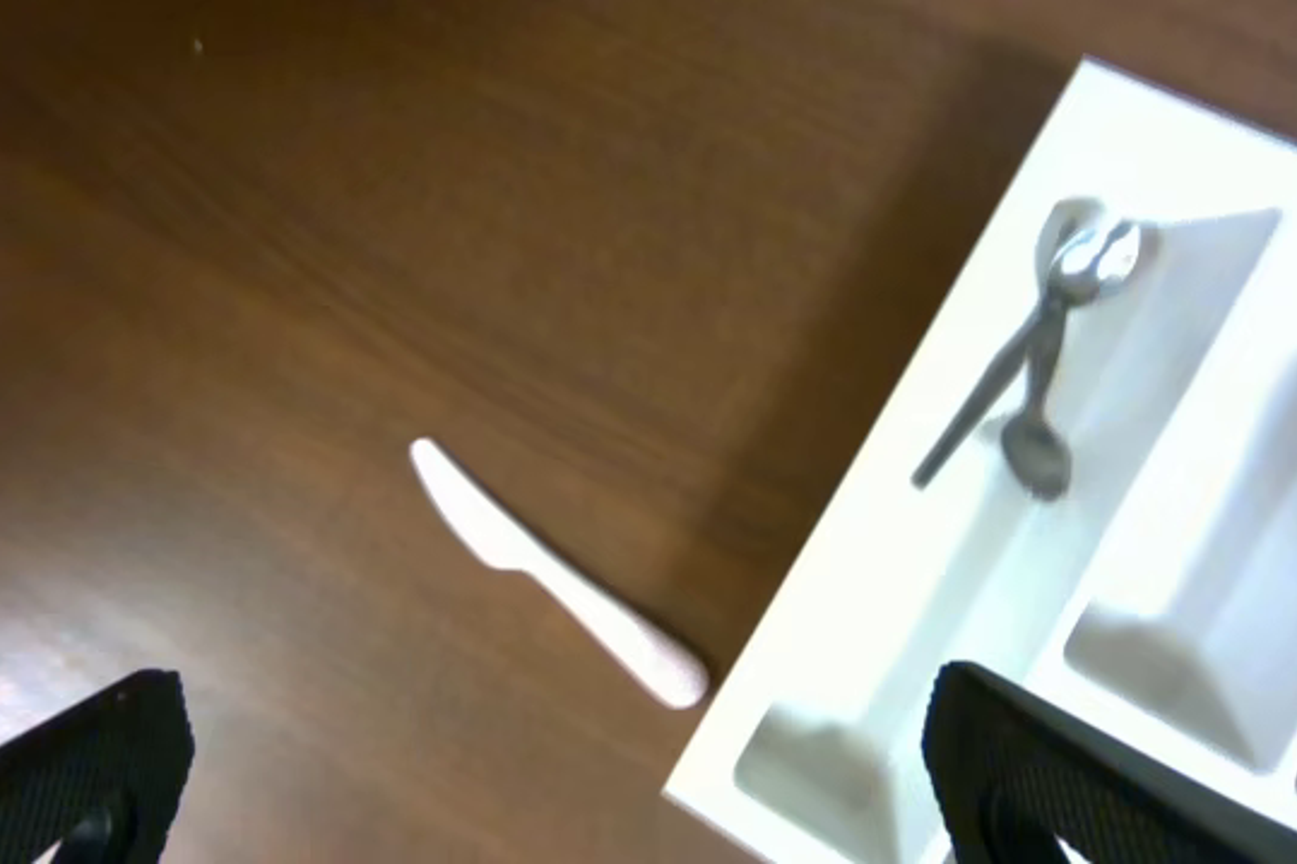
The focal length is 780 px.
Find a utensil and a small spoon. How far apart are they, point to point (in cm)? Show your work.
Utensil: at (504, 547), depth ≈ 36.9 cm
Small spoon: at (1093, 265), depth ≈ 34.4 cm
Difference in the image plane ≈ 29.3 cm
Depth difference = 36.9 − 34.4 = 2.5 cm
Straight-line distance = √(difference in the image plane² + depth difference²) = √(29.3² + 2.5²) = 29.4 cm
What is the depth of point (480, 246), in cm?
39.7
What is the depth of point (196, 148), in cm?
43.2
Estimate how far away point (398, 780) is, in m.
0.36
